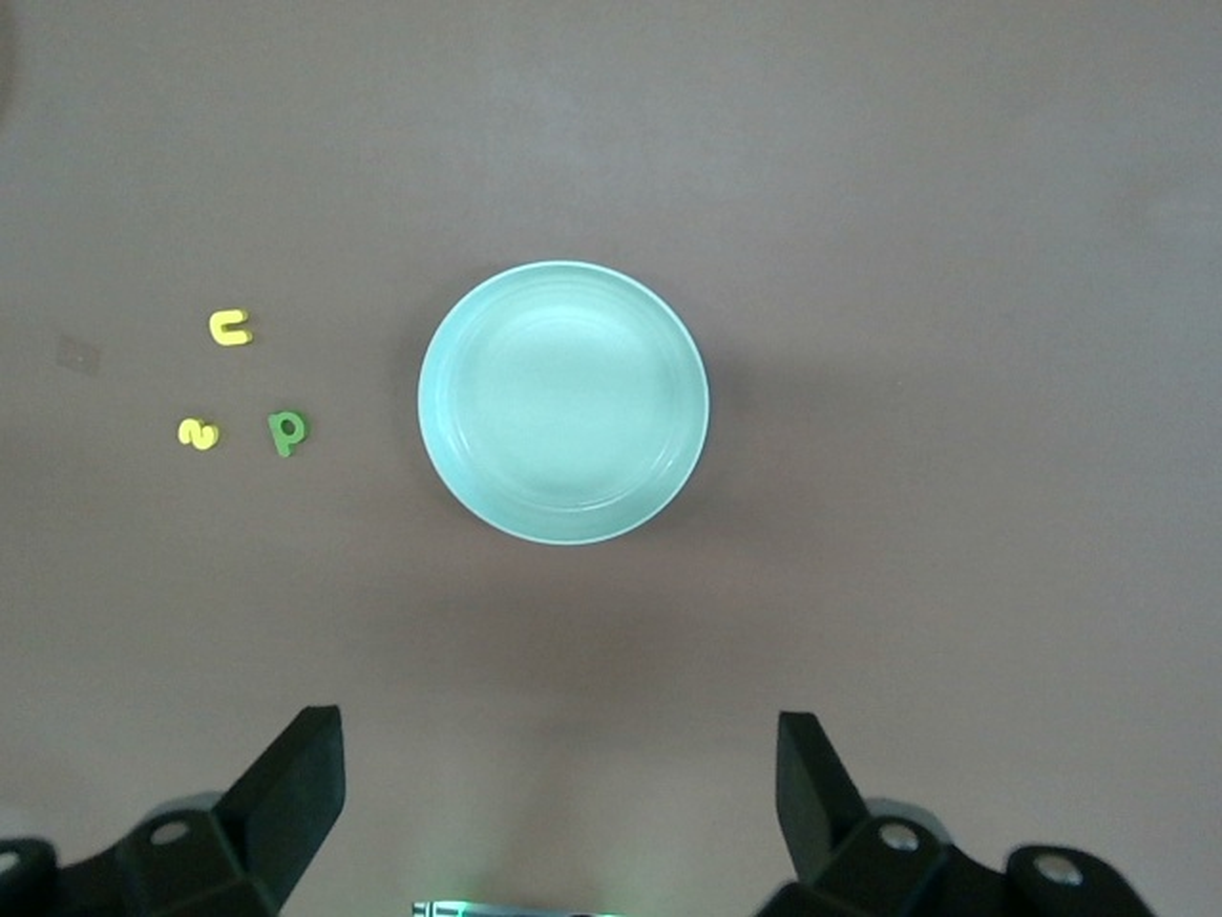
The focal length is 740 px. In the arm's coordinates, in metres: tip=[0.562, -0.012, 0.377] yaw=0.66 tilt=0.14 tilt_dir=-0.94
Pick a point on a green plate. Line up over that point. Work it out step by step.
Green plate: at (562, 405)
Going straight down, the gripper lands at: (596, 410)
Gap right in the image ≈ -0.025 m
Gap up in the image ≈ 0.003 m
Image right, in the arm's axes = (cos(yaw), sin(yaw)) = (cos(0.66), sin(0.66)) = (0.790, 0.613)
Image up, in the arm's axes = (-sin(yaw), cos(yaw)) = (-0.613, 0.790)
Move = gap right · image right + gap up · image up = -0.025 · (0.790, 0.613) + 0.003 · (-0.613, 0.790) = (-0.022, -0.013) m
New position = tip + move = (0.562, -0.012) + (-0.022, -0.013) = (0.540, -0.025) m
Distance to move = √((-0.022)² + (-0.013)²) = 0.026 m
Lined up already (within 0.02 m)? 0.026 ≥ 0.02, so no
